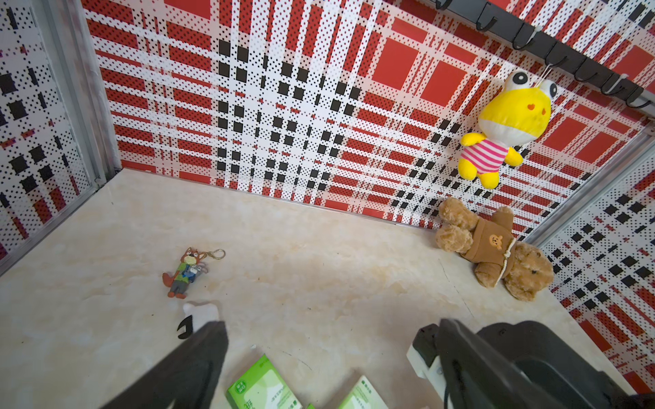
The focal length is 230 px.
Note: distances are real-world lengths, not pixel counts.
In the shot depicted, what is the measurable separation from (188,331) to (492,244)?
672 millimetres

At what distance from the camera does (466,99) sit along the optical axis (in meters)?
0.505

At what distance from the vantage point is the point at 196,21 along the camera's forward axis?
382 millimetres

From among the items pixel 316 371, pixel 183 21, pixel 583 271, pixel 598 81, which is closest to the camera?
pixel 316 371

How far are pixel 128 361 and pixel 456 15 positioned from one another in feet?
2.146

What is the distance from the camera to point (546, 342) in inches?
6.30

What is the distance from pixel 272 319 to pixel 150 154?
1.444ft

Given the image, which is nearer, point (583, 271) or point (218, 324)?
point (218, 324)

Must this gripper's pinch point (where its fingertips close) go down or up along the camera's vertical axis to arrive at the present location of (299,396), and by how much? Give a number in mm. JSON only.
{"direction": "down", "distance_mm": 187}

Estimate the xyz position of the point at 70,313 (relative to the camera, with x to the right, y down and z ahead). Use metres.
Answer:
(-0.324, 0.131, 0.286)

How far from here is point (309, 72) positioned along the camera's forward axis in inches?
17.59

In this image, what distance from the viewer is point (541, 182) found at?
66.0 cm

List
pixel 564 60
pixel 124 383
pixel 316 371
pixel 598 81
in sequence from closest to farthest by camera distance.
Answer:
pixel 124 383 < pixel 316 371 < pixel 564 60 < pixel 598 81

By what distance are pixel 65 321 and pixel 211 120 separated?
36.9cm

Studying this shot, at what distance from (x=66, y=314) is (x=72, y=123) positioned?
324 mm

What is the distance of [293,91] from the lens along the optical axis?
1.533 ft

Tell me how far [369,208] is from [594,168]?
25.04 inches

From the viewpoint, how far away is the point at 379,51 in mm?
435

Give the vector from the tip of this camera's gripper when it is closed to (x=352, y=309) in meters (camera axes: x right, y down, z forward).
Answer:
(0.041, 0.133, 0.324)

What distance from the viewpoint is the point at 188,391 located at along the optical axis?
7.6 cm

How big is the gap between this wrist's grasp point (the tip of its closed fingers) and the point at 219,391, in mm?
278

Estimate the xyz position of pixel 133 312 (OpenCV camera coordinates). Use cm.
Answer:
(-26.4, 13.9, 30.8)

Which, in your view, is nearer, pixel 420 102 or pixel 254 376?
pixel 254 376

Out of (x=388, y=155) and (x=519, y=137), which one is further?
(x=388, y=155)

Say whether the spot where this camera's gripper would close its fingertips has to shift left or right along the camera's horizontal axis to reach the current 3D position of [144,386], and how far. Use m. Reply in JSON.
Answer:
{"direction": "left", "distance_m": 0.049}

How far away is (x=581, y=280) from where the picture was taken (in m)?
0.661

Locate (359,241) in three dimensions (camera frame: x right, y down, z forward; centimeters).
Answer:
(7.2, 9.1, 56.5)
